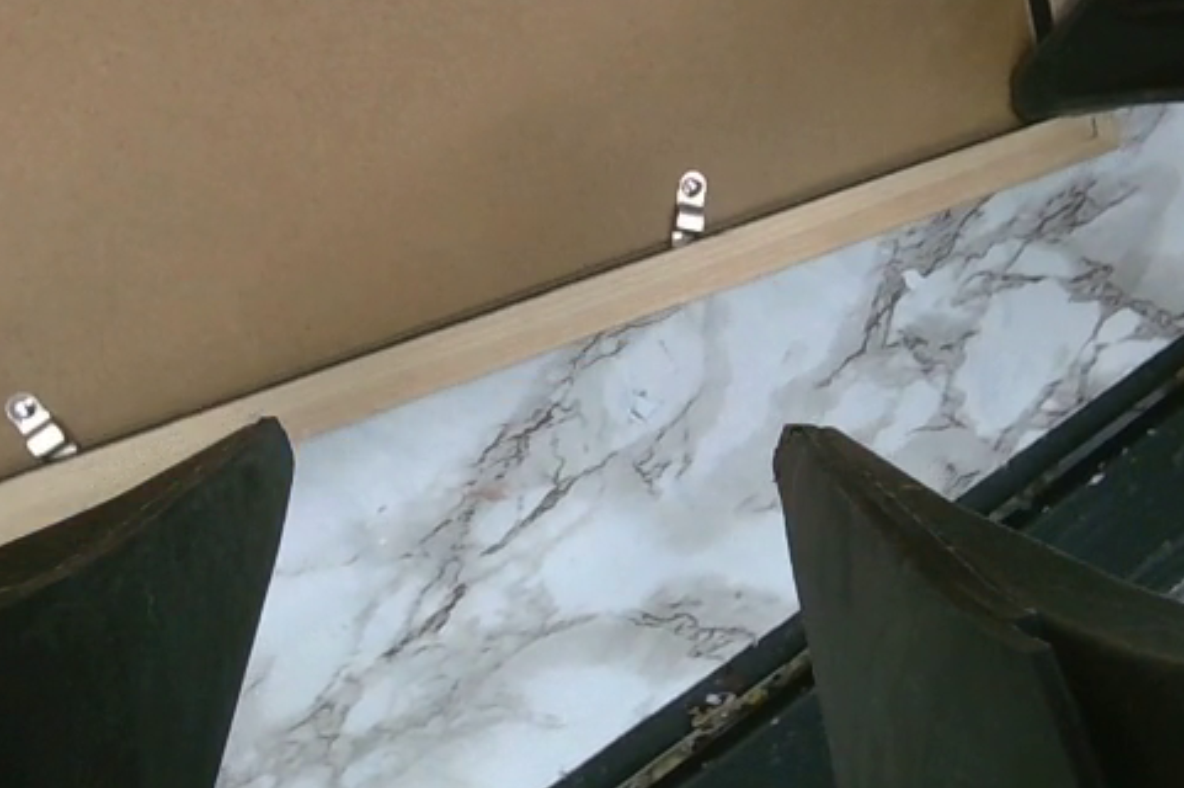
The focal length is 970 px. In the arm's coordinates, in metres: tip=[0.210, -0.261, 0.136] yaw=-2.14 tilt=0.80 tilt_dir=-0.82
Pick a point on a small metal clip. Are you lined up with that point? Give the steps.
Small metal clip: pixel (38, 424)
Spot straight below the gripper: (456, 356)
Offset right in the picture ≈ -0.105 m
Offset up in the picture ≈ -0.014 m
Picture right, in the arm's axes = (cos(yaw), sin(yaw)) = (cos(-2.14), sin(-2.14)) = (-0.539, -0.842)
Picture up, in the arm's axes = (-sin(yaw), cos(yaw)) = (0.842, -0.539)
Move = offset right × picture right + offset up × picture up = -0.105 × (-0.539, -0.842) + (-0.014) × (0.842, -0.539) = (0.045, 0.096) m
Target = tip + move = (0.210, -0.261) + (0.045, 0.096) = (0.255, -0.165) m
Length of the move = √(0.045² + 0.096²) = 0.106 m
Lined up (within 0.02 m)? 0.106 ≥ 0.02, so no
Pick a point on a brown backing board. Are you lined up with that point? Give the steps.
Brown backing board: pixel (227, 60)
Spot straight below the gripper: (456, 356)
Offset right in the picture ≈ -0.056 m
Offset up in the picture ≈ 0.076 m
Picture right, in the arm's axes = (cos(yaw), sin(yaw)) = (cos(-2.14), sin(-2.14)) = (-0.539, -0.842)
Picture up, in the arm's axes = (-sin(yaw), cos(yaw)) = (0.842, -0.539)
Move = offset right × picture right + offset up × picture up = -0.056 × (-0.539, -0.842) + 0.076 × (0.842, -0.539) = (0.094, 0.006) m
Target = tip + move = (0.210, -0.261) + (0.094, 0.006) = (0.304, -0.255) m
Length of the move = √(0.094² + 0.006²) = 0.094 m
Lined up (within 0.02 m)? 0.094 ≥ 0.02, so no
